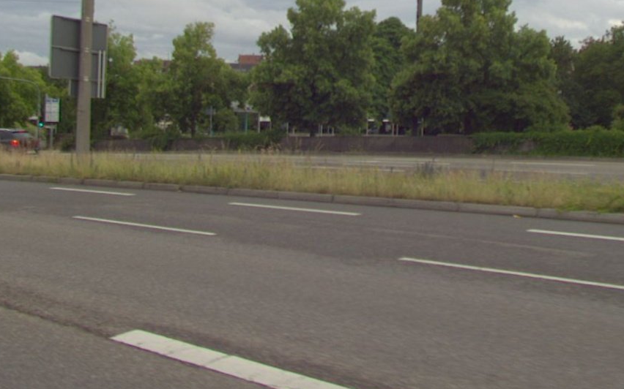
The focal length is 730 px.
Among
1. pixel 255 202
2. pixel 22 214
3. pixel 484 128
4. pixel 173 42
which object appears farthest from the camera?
pixel 173 42

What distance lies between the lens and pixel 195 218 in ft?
39.1

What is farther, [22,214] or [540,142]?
[540,142]

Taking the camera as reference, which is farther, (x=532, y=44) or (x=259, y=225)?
(x=532, y=44)

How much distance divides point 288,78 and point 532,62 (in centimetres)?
1311

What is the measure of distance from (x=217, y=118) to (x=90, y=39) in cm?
2618

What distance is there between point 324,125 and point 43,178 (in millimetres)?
22921

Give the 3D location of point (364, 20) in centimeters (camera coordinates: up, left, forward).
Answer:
(978, -303, 4137)

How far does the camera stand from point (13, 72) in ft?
212

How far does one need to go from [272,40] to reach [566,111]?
17174 mm

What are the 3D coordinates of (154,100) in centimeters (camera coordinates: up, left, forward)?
(620, 1061, 4948)

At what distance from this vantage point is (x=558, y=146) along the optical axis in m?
32.5

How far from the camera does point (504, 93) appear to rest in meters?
35.3

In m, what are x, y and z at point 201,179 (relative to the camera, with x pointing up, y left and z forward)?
(0.38, 2.66, 17.79)

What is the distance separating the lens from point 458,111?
35.5 metres

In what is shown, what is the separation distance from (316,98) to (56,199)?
29.5 metres

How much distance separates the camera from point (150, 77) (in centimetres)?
4875

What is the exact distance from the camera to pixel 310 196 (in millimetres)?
15553

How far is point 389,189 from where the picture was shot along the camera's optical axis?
49.1 ft

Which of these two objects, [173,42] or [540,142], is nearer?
[540,142]

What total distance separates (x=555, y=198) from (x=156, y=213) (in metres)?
7.13

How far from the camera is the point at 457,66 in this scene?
34530mm

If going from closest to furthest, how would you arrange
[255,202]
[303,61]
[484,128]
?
[255,202]
[484,128]
[303,61]
